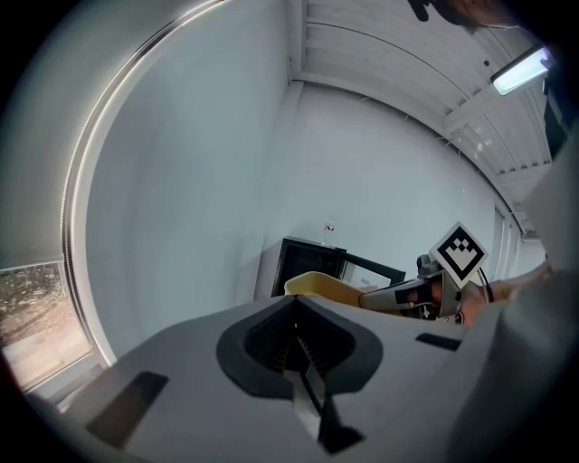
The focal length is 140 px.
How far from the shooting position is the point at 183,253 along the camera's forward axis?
1.390 ft

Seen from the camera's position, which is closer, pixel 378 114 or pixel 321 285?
pixel 321 285

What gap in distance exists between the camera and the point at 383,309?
15.9 cm

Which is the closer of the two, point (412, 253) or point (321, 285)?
point (321, 285)

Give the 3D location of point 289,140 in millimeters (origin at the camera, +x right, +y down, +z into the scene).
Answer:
(-18, -833, 1139)

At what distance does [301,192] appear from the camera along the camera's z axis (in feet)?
3.763

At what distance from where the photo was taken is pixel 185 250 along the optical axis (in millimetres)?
430

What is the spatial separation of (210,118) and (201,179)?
237 millimetres

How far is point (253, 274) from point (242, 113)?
1.095 metres

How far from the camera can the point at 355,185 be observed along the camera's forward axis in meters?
1.134

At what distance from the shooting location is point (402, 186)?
111.9cm

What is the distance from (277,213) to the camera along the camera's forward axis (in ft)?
3.786

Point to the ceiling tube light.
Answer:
[521, 65]

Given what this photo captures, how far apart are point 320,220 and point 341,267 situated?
19.75 inches

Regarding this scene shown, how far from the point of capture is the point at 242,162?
0.723 meters

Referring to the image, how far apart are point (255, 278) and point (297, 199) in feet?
2.477

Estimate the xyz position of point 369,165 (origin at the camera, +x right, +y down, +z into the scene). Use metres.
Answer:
(0.746, -0.610, 1.126)
